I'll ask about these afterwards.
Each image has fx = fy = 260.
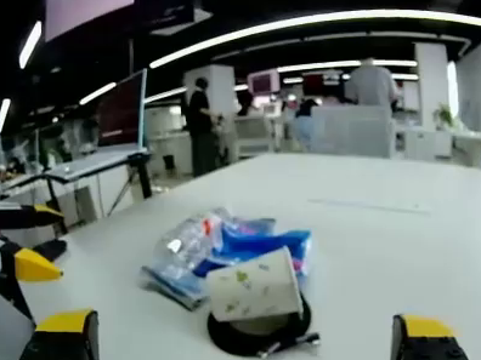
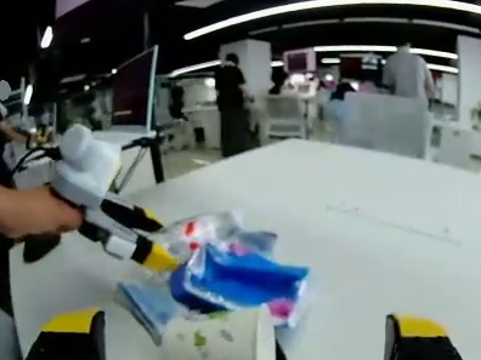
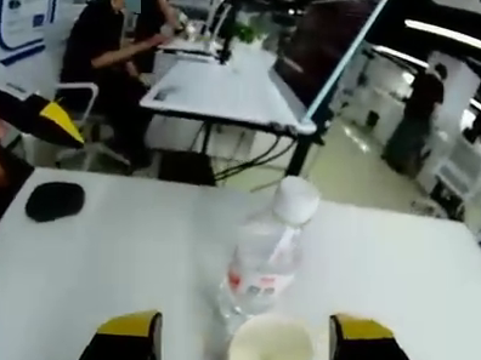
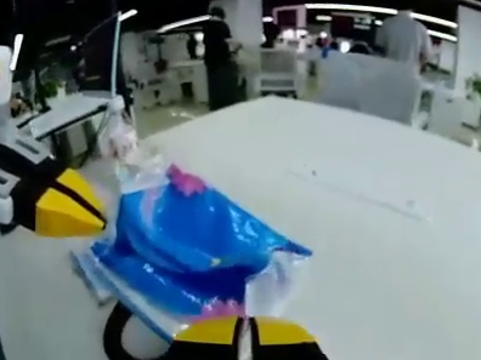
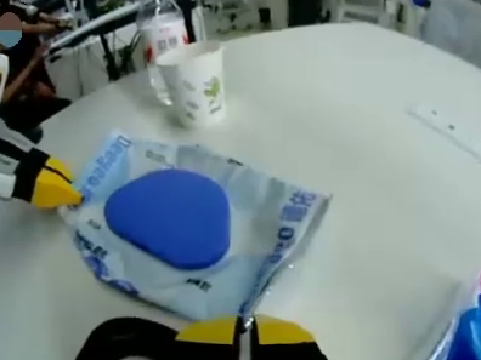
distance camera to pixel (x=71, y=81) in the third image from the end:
1.050 metres
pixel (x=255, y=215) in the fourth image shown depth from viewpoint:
0.392 metres
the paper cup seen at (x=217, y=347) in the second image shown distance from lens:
0.152 metres
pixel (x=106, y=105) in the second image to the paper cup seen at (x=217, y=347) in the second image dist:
5.396 metres
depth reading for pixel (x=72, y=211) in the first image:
1.793 metres
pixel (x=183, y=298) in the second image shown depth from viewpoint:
0.279 metres
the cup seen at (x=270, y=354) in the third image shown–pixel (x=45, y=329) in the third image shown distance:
0.232 metres
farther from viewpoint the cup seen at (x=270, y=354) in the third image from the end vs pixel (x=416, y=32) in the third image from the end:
pixel (x=416, y=32) in the third image from the end
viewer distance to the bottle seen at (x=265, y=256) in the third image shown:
0.187 metres
